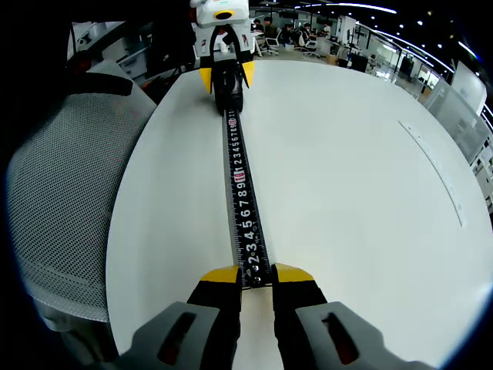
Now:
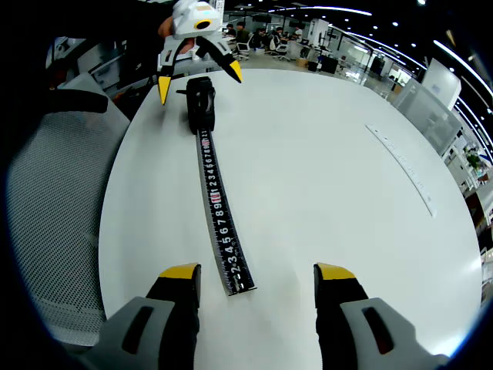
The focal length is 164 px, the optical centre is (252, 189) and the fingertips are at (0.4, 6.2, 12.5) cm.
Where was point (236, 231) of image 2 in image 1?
[258, 215]
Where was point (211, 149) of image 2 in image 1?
[238, 128]
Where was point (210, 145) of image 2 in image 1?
[237, 124]
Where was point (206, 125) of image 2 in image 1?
[234, 106]
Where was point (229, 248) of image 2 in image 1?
[250, 234]
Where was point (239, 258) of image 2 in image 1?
[259, 246]
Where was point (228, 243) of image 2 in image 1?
[248, 228]
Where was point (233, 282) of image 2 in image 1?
[249, 274]
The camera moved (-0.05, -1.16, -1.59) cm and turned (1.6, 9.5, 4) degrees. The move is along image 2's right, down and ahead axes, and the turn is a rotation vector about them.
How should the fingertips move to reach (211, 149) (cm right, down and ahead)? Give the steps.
In image 1: (238, 128)
Lens distortion: too large to triangulate
Estimated depth ≈ 22.3 cm
Right of the camera ≈ -5.9 cm
Down from the camera ≈ -5.7 cm
From the fingertips = (right, down, depth) - fingertips = (-5.9, -5.7, 22.3) - (0.4, 6.2, 12.5) = (-6.3, -11.9, 9.8) cm
Between the fingers? no
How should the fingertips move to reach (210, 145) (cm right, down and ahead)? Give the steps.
In image 1: (237, 124)
Lens distortion: too large to triangulate
Estimated depth ≈ 22.9 cm
Right of the camera ≈ -6.2 cm
Down from the camera ≈ -6.4 cm
From the fingertips = (right, down, depth) - fingertips = (-6.2, -6.4, 22.9) - (0.4, 6.2, 12.5) = (-6.6, -12.6, 10.4) cm
Between the fingers? no
